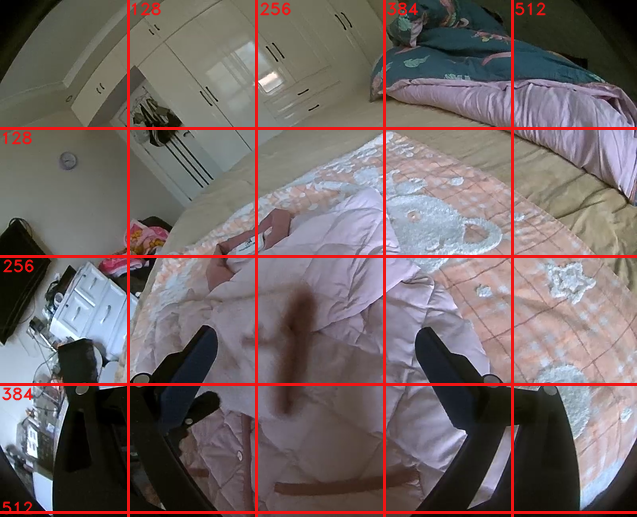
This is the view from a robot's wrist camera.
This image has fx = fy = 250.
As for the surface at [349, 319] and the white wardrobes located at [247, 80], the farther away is the white wardrobes located at [247, 80].
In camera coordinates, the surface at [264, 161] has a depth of 44 in.
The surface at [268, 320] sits 11 in from the camera.
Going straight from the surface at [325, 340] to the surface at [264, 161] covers 42 in.
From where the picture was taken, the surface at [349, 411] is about 8 in away.
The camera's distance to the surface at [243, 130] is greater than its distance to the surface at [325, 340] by 76 in.
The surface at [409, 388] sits 7 in from the camera.
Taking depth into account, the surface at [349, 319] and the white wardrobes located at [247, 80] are 100 in apart.
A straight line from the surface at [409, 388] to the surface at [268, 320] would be 7 in long.
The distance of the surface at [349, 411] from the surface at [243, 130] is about 104 in.
